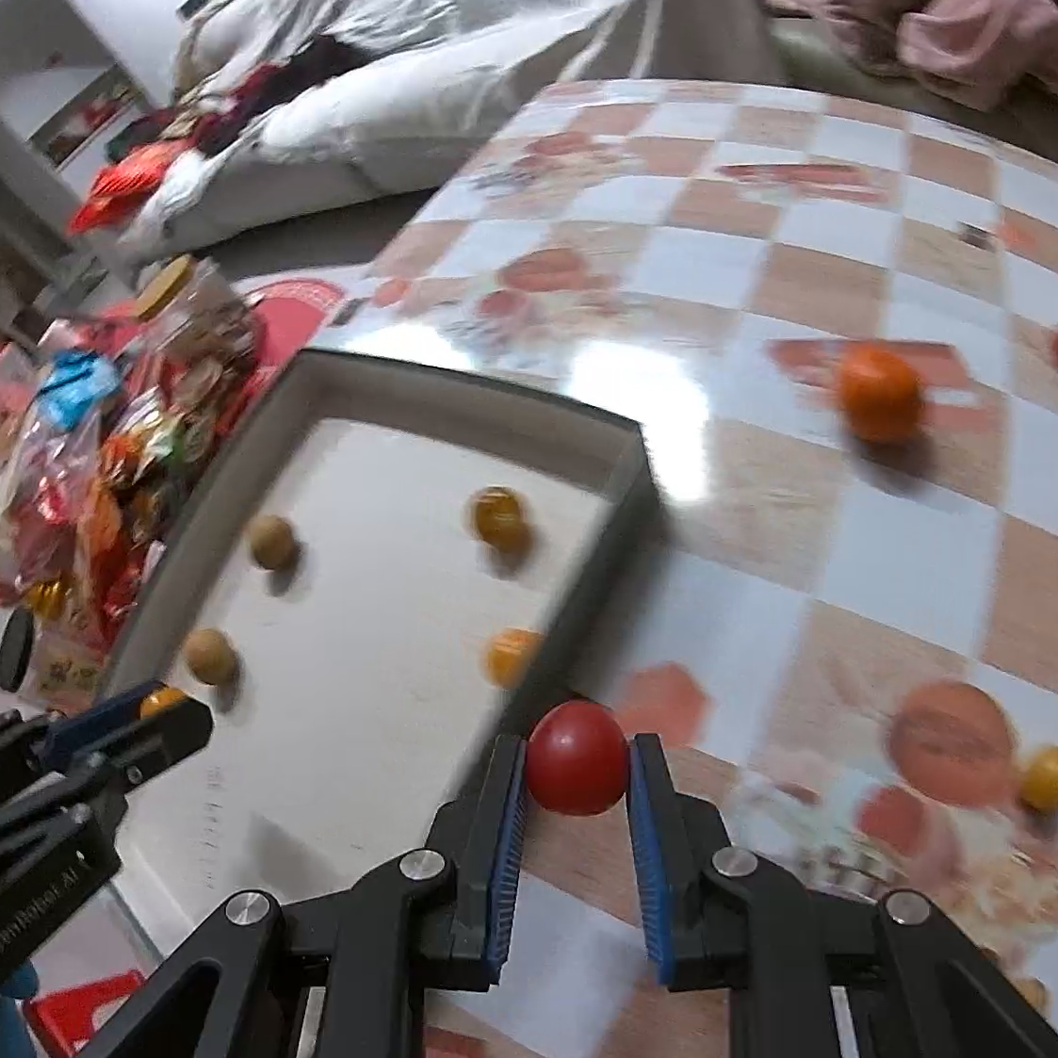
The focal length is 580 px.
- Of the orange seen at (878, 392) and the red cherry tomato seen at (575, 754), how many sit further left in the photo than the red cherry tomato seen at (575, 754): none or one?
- none
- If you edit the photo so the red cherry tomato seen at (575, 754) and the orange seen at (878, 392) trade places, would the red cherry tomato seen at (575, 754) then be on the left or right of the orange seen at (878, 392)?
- right
